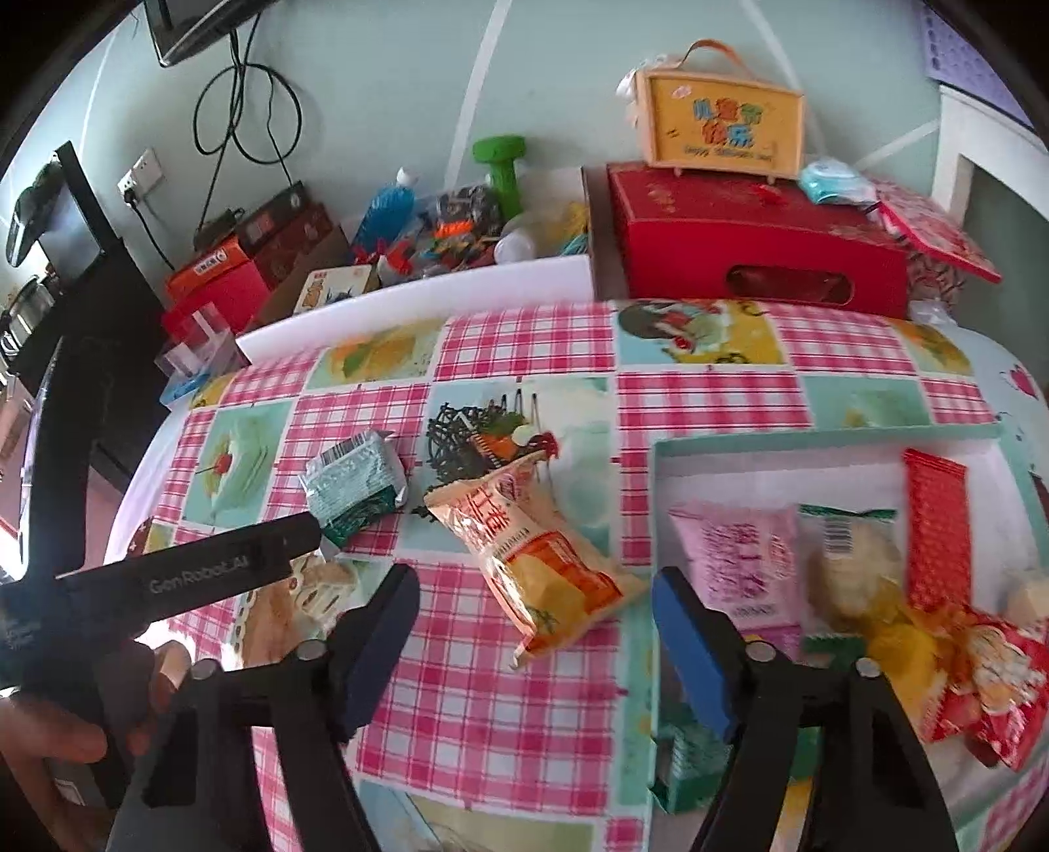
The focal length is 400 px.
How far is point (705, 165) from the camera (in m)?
0.355
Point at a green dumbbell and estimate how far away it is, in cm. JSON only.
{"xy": [497, 152], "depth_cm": 40.2}
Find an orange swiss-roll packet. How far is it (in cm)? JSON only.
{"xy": [548, 578], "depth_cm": 15.9}
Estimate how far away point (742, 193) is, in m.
0.331
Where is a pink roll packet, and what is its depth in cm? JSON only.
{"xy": [741, 551], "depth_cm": 14.6}
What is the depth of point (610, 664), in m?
0.165
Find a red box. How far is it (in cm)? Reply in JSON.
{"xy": [697, 234], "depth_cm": 30.3}
